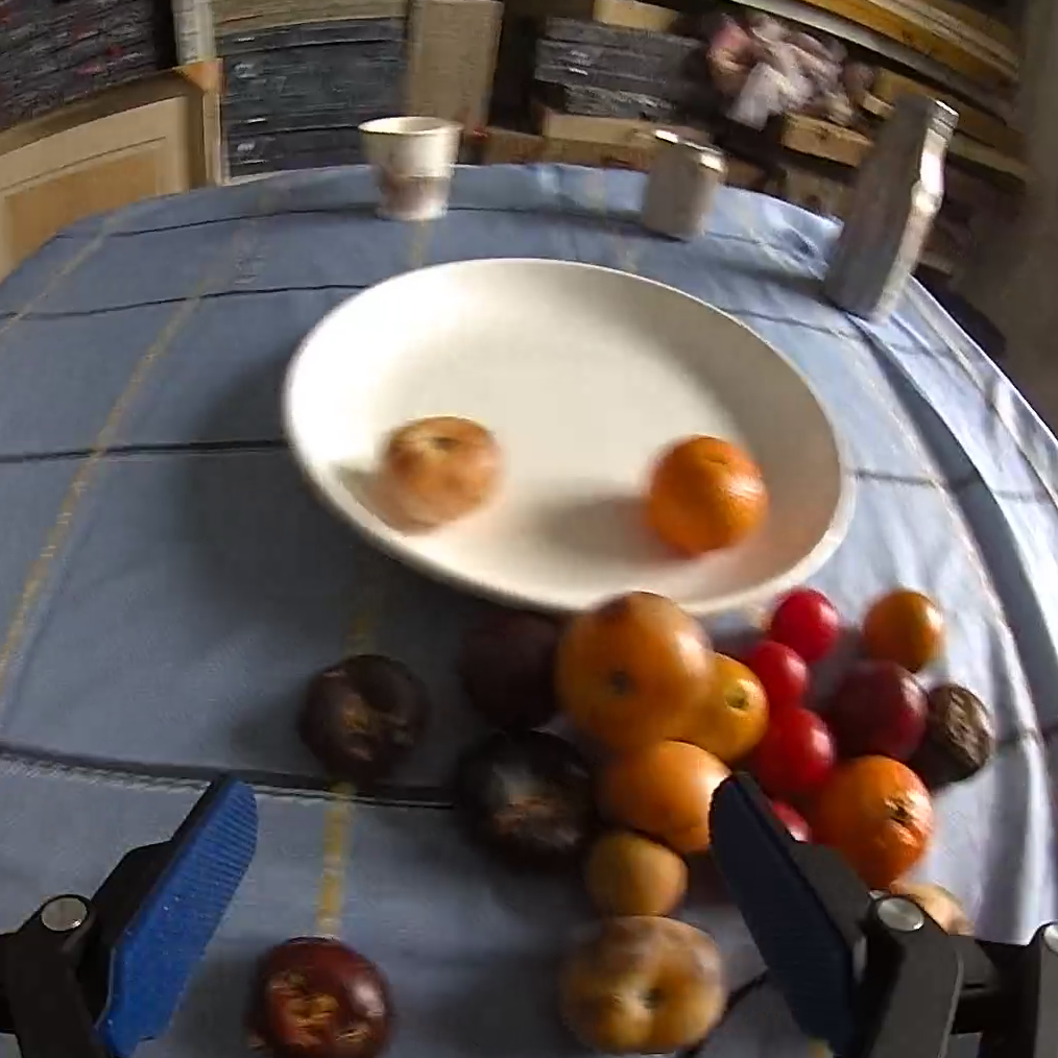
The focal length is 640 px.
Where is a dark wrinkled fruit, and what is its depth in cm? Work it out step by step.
Position in the image: (365, 705)
Opposite edges: (318, 758), (407, 669)
Size in the image = √((407 - 318)² + (758 - 669)²) = 126 px
Real size ≈ 4.0 cm
Distance = focal length × real size / size in the image = 640 × 4.0 / 126 = 20.3 cm
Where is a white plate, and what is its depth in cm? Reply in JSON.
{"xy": [585, 370], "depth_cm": 32.1}
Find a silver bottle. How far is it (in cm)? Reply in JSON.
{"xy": [893, 206], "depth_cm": 34.4}
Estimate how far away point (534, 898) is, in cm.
18.2
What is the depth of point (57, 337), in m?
0.35
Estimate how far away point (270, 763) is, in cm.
20.2
